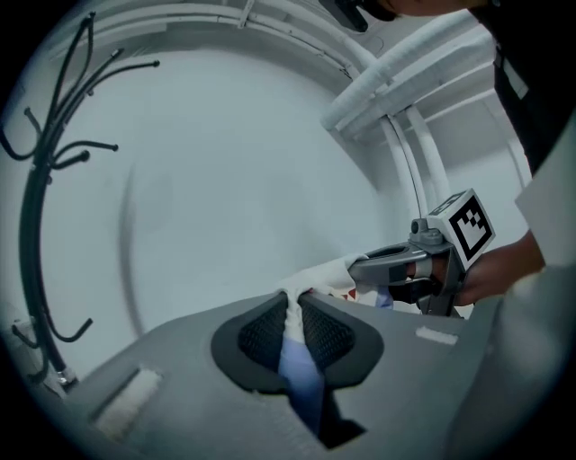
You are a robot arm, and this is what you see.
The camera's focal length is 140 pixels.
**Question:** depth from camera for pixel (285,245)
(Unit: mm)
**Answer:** about 584 millimeters

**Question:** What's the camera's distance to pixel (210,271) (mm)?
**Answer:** about 444 millimeters

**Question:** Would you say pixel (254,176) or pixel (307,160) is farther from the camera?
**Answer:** pixel (307,160)

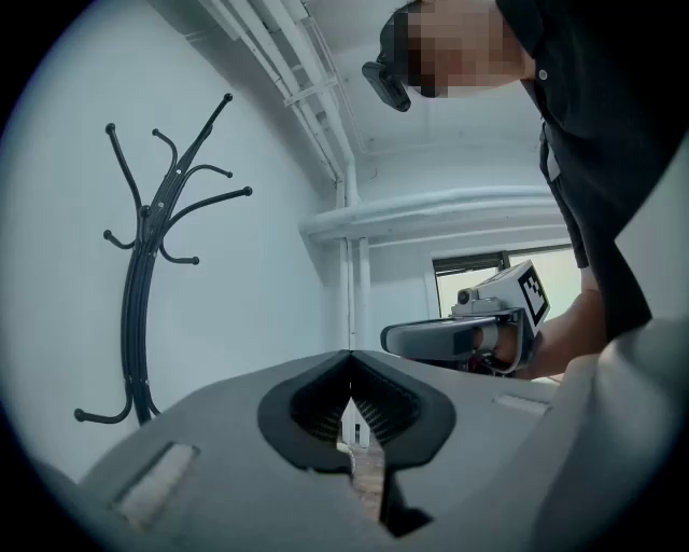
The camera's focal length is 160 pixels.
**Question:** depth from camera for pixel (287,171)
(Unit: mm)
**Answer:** about 1268 millimeters

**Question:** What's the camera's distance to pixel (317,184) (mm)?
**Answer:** about 1797 millimeters

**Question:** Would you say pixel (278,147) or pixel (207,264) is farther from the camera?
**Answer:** pixel (278,147)

